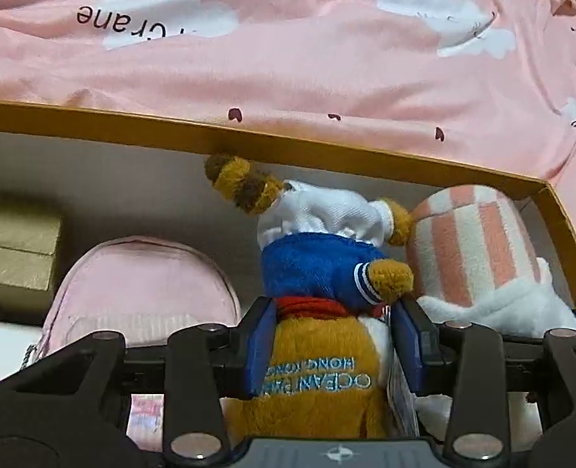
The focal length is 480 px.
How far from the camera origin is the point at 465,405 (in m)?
0.071

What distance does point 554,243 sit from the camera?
21.8 cm

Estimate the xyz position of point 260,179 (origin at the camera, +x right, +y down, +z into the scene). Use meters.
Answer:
(-0.010, -0.021, 0.180)

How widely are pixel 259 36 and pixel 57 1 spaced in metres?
0.188

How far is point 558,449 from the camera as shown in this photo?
0.179ft

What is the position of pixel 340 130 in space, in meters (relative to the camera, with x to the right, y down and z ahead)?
(0.038, -0.075, 0.344)

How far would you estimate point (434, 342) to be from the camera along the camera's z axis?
104 mm

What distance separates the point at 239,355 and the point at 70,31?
1.165ft

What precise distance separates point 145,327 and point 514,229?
6.00 inches

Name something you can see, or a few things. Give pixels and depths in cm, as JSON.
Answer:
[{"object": "pink bedspread", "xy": [271, 18], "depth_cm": 42.1}, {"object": "open orange box", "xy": [80, 120], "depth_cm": 17.2}, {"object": "small pink pouch", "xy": [143, 296], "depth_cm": 19.9}]

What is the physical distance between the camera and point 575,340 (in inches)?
3.35

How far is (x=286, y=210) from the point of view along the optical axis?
0.165m

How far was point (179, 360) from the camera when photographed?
90 millimetres

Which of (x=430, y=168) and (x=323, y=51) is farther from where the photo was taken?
(x=323, y=51)

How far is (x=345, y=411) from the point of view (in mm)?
126

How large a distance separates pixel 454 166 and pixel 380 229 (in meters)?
0.070

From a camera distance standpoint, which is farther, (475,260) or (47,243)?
(47,243)

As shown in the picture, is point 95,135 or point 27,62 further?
point 27,62
